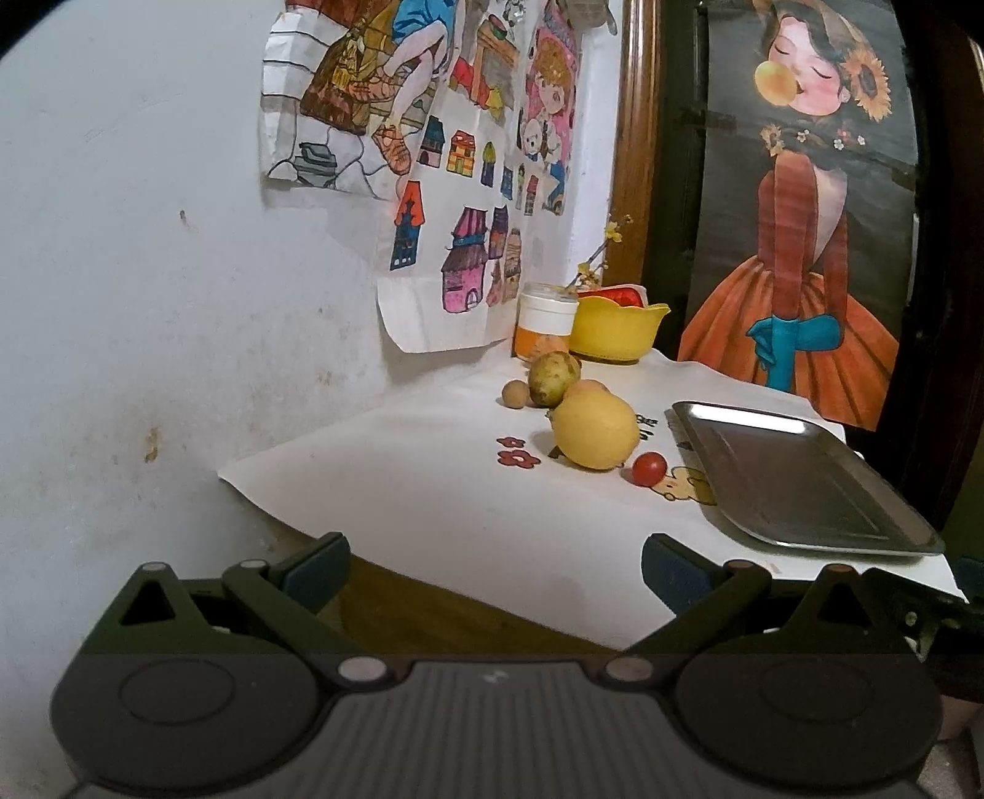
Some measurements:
Is the round yellow lemon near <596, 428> a place that the yellow plastic bowl near <609, 331> reaches by moving closer to the camera or farther from the camera? Answer: closer
What is the depth of the white cloth near <545, 542> relative to the yellow plastic bowl near <609, 331>, as seen from the camera: farther or closer? Answer: closer
Compared with 41 mm, is the round yellow lemon wider? (Y/N) Answer: Y
Toward the yellow plastic bowl near <609, 331> in the image: is the white cloth near <545, 542> moved up or down? Answer: up
